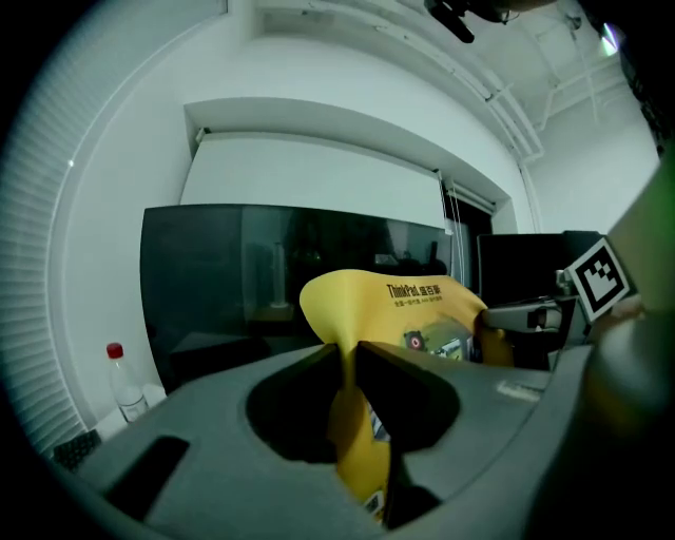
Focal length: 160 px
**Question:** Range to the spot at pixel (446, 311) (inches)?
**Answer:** about 6.3 inches

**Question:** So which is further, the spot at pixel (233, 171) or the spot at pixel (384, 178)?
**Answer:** the spot at pixel (384, 178)

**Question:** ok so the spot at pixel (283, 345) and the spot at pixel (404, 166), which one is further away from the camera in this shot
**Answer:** the spot at pixel (404, 166)

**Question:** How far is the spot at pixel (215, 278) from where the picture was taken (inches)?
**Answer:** about 7.9 inches

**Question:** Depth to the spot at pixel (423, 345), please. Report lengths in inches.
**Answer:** about 5.4 inches

